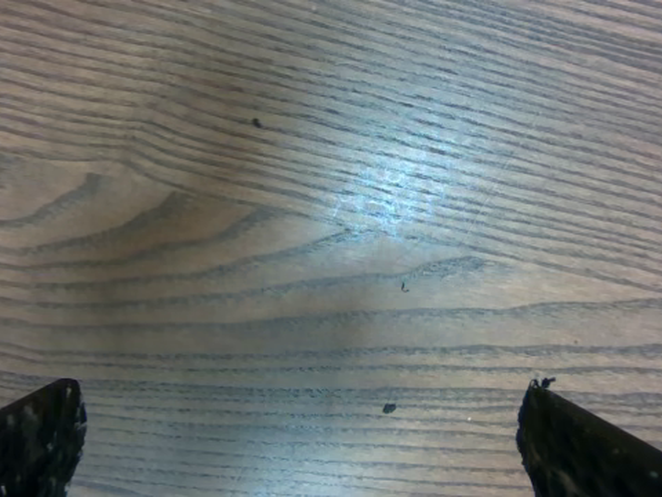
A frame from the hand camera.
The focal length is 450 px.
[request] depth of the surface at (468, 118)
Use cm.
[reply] That's 16.9 centimetres.
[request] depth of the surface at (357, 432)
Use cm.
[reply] That's 18.1 centimetres.
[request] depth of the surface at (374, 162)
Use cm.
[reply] That's 16.8 centimetres.
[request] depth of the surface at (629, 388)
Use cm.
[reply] That's 19.0 centimetres.
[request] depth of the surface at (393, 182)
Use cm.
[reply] That's 17.0 centimetres.
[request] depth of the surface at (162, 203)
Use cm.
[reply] That's 16.3 centimetres.
